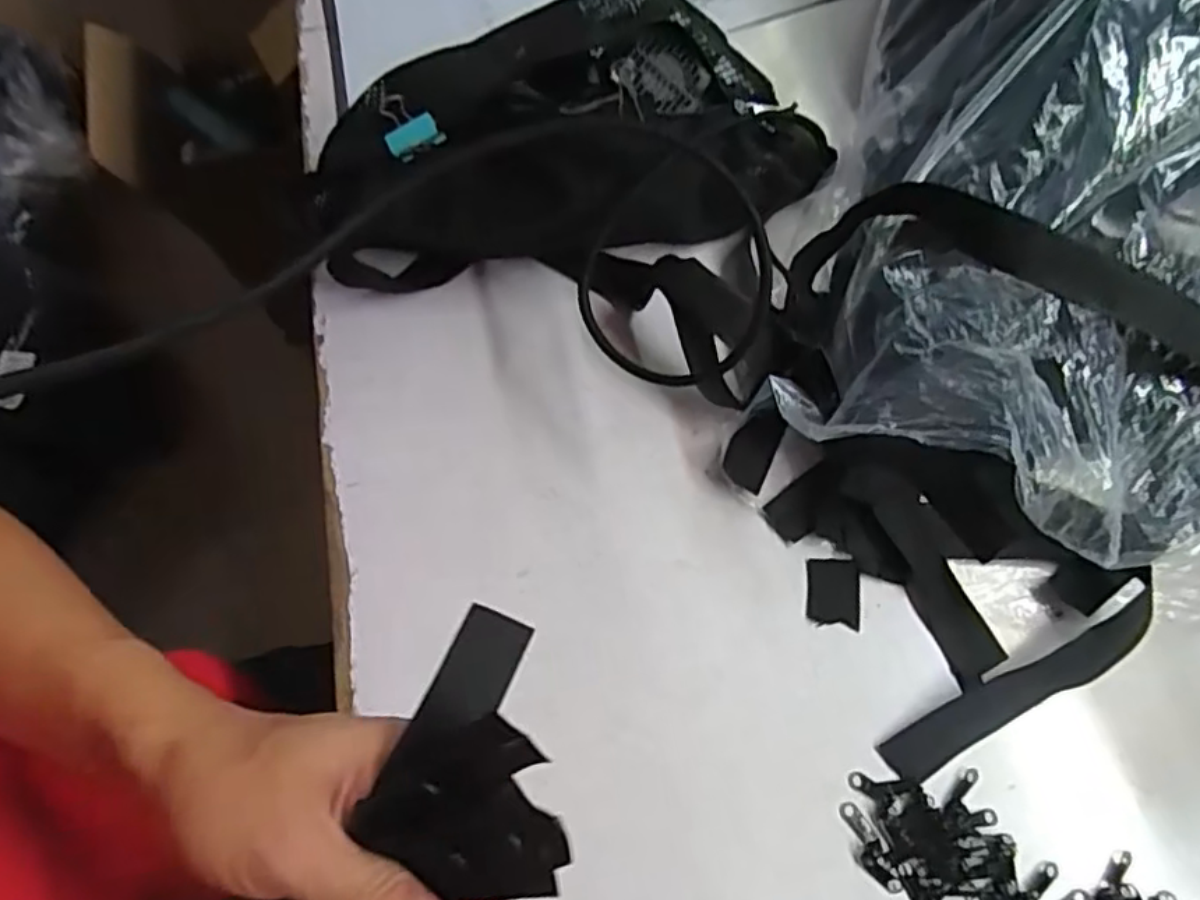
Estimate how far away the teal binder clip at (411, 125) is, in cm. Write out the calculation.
Endpoints: (401, 92), (401, 162)
True size ~ 3.3 cm
Apparent size = 162 - 92 = 70 px
Focal length ~ 800 px
Distance = focal length * true size / apparent size = 800 * 3.3 / 70 = 37.7 cm
